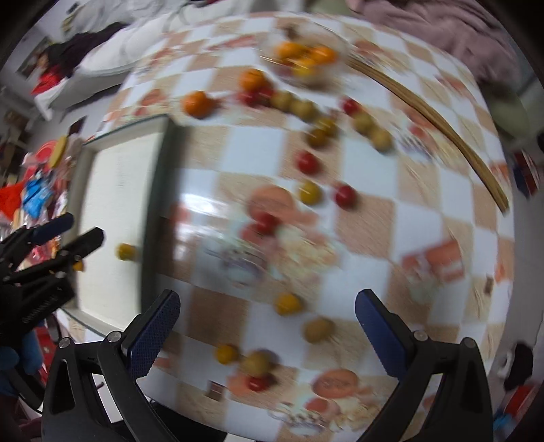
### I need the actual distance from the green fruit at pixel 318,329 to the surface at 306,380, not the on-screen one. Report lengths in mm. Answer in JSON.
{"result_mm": 70}

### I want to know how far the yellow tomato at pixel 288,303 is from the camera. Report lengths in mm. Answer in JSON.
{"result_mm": 177}

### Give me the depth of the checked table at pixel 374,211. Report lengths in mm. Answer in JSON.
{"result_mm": 192}

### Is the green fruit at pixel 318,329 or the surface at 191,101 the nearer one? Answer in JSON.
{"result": "green fruit at pixel 318,329"}

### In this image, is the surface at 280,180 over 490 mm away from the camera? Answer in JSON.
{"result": false}

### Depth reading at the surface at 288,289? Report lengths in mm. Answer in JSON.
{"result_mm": 194}

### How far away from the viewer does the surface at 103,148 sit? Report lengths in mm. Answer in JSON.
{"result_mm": 261}

